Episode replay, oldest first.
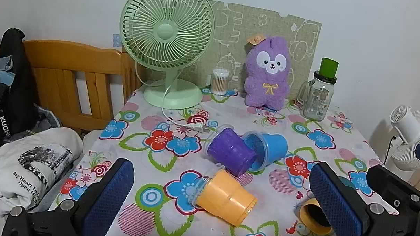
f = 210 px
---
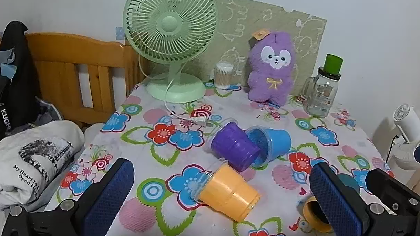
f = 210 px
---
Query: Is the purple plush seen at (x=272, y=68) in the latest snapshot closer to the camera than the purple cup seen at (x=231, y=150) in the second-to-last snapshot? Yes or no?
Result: no
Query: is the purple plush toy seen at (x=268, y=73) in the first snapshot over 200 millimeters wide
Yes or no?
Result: no
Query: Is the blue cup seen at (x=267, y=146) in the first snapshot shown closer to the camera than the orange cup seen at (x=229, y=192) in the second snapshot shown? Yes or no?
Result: no
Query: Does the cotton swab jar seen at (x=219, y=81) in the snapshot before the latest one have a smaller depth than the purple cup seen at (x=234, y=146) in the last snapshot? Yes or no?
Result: no
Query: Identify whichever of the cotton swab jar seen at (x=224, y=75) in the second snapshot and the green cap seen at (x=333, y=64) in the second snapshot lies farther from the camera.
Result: the cotton swab jar
